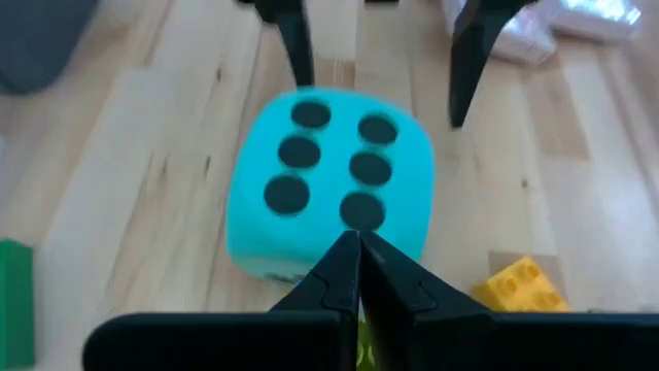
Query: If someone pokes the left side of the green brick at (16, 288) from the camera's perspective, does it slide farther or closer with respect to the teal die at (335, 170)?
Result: Closer
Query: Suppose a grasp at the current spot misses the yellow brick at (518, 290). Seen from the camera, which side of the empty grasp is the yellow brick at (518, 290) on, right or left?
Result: Right
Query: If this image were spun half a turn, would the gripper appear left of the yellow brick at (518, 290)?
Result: No
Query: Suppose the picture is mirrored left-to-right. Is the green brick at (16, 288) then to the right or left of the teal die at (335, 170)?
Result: Right
